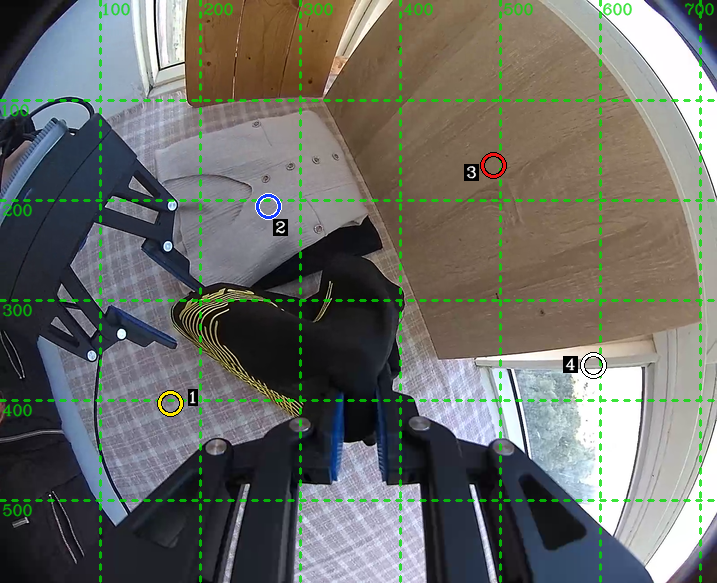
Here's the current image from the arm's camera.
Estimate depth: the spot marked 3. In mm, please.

around 233 mm

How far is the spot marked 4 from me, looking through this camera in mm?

around 287 mm

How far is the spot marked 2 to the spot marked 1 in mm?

around 291 mm

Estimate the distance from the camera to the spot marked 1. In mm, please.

around 283 mm

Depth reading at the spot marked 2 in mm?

around 321 mm

